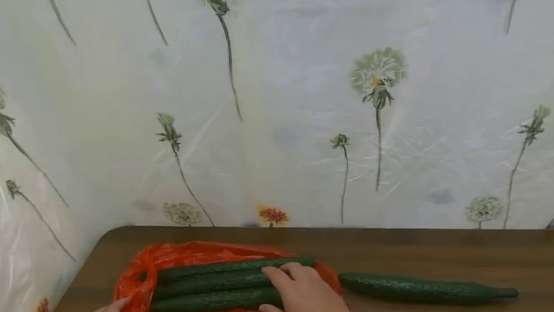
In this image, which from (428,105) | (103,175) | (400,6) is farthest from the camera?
(103,175)

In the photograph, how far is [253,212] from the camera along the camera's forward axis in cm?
74.8

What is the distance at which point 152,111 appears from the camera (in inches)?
24.17

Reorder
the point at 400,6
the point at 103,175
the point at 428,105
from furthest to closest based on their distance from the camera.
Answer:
1. the point at 103,175
2. the point at 428,105
3. the point at 400,6

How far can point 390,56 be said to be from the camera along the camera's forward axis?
562 mm

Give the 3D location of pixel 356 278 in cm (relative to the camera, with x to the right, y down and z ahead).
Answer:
(13.4, 22.7, 59.9)

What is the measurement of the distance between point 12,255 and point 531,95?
2.635 feet

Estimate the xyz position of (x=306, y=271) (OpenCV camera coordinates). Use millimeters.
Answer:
(43, 188, 528)

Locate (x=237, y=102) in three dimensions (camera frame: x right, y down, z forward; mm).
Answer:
(-64, -95, 625)

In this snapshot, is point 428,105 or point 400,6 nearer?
point 400,6

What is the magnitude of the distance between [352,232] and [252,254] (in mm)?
231

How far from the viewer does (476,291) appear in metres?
0.58

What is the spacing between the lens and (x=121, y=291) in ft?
1.97

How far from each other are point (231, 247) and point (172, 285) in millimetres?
126

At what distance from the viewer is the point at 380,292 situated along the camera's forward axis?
22.98 inches

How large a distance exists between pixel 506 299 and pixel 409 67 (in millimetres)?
450

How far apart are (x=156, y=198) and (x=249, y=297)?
289mm

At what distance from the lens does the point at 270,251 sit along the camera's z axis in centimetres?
68.0

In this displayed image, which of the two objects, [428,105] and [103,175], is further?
[103,175]

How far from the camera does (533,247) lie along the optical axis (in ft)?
2.33

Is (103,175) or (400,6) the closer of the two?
(400,6)

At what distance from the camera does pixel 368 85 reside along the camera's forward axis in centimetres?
59.2

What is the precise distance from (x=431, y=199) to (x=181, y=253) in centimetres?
48.5
